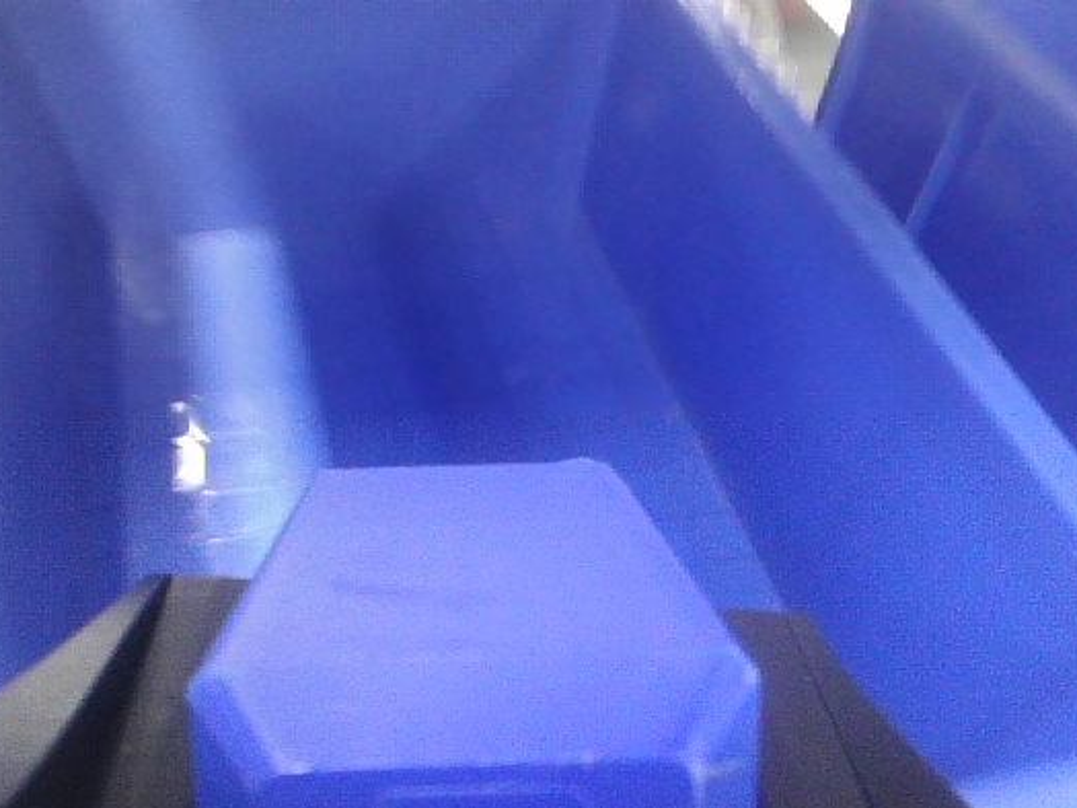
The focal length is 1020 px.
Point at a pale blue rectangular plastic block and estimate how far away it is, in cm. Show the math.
Position in the image: (475, 704)
Opposite edges: (194, 723), (755, 723)
Size in the image = 755 − 194 = 561 px
Real size ≈ 4.0 cm
Depth = focal length × real size / size in the image = 1020 × 4.0 / 561 = 7.3 cm
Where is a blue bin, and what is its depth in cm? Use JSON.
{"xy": [229, 245], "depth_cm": 59.8}
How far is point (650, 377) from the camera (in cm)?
54.9
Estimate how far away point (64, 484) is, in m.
0.432
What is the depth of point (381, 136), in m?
0.576
